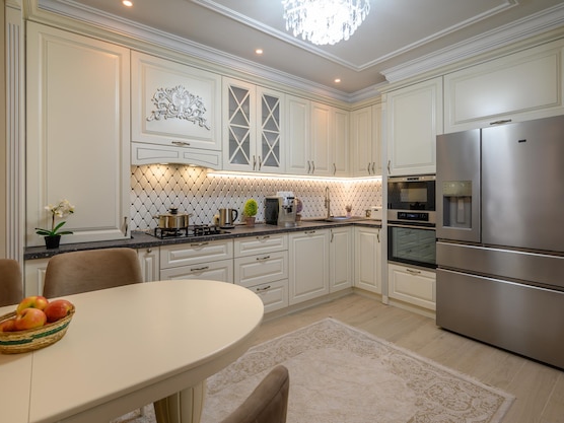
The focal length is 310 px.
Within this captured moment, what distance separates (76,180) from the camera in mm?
2269

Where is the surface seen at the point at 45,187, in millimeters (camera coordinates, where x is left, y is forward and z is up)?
(1645, 2167, 169)

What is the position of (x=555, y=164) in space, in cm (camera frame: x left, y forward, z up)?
(-191, 209, 33)

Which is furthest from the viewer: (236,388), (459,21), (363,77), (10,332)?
(363,77)

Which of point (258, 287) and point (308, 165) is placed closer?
point (258, 287)

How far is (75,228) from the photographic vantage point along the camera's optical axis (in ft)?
7.41

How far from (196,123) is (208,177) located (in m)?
0.63

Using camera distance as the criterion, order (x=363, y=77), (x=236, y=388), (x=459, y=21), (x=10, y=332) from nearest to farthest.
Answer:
(x=10, y=332) → (x=236, y=388) → (x=459, y=21) → (x=363, y=77)

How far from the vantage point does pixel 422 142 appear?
3.08m

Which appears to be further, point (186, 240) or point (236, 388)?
point (186, 240)

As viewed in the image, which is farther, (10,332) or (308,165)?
(308,165)

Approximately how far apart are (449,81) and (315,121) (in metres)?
1.50

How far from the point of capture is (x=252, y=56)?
3.05 meters

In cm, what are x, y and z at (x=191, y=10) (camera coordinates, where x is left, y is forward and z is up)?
(68, 230, 150)

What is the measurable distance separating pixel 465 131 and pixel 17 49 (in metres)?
3.20

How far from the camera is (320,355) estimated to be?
7.69 feet

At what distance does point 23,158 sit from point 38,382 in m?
1.84

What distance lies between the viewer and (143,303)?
1.22m

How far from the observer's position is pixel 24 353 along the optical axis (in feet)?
2.80

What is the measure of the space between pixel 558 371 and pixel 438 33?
9.09ft

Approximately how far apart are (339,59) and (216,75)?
4.06 feet

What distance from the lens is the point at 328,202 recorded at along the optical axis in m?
4.26

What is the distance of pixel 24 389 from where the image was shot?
27.4 inches
